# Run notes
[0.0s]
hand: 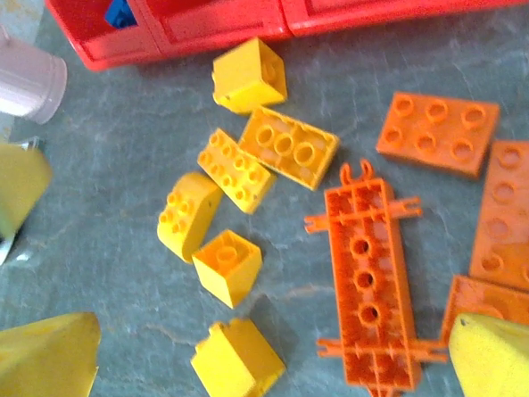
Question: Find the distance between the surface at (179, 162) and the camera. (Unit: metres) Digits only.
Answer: 0.294

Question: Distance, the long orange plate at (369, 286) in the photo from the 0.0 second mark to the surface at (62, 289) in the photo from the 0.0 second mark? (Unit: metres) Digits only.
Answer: 0.333

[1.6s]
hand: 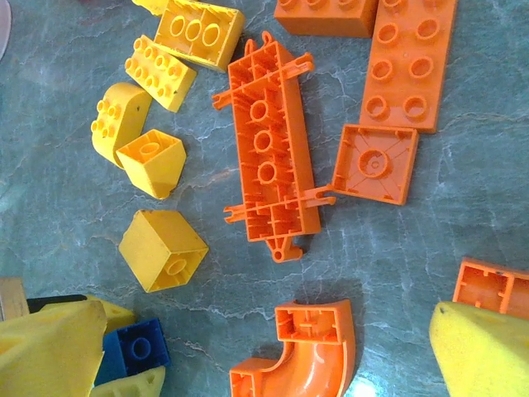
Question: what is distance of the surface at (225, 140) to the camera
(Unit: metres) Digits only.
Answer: 0.203

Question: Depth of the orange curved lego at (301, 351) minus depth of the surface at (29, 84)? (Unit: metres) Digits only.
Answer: -0.215

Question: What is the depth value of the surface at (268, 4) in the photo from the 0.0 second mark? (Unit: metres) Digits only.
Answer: 0.206

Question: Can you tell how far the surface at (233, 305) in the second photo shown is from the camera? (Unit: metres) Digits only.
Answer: 0.191

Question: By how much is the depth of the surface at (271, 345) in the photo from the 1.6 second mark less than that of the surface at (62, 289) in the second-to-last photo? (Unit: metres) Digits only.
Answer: 0.194

